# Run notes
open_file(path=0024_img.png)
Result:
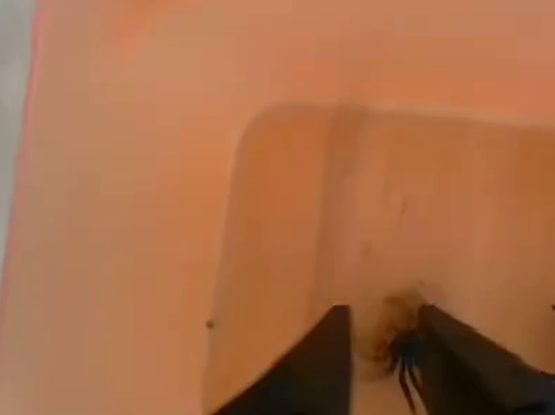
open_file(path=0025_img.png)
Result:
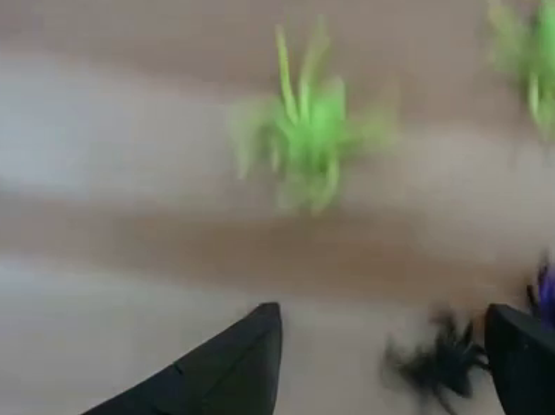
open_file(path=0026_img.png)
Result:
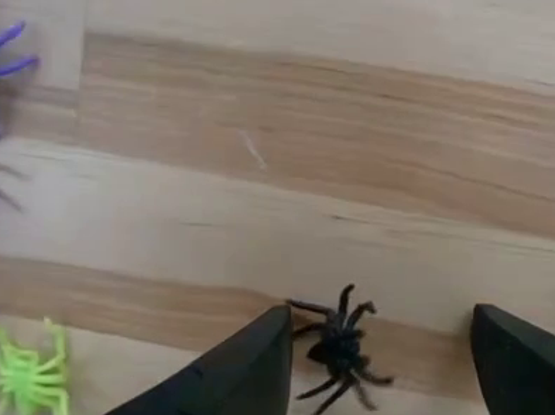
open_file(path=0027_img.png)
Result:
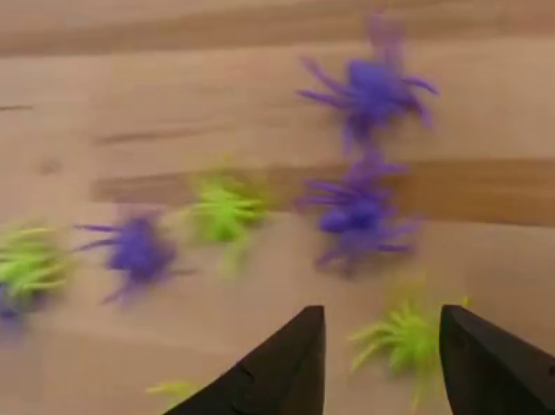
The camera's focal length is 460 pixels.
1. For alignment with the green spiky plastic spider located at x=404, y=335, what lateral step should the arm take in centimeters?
For the green spiky plastic spider located at x=404, y=335: 0.5 cm right.
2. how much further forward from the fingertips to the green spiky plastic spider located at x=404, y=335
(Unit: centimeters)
Looks like 1.0 cm.
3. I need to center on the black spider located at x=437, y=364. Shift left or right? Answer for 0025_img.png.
Easy: right.
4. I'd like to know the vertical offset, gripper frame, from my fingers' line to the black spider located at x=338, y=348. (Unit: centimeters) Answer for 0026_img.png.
Offset is 0.8 cm down.
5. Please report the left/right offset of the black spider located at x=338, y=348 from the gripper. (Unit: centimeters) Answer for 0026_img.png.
Something like 1.3 cm left.
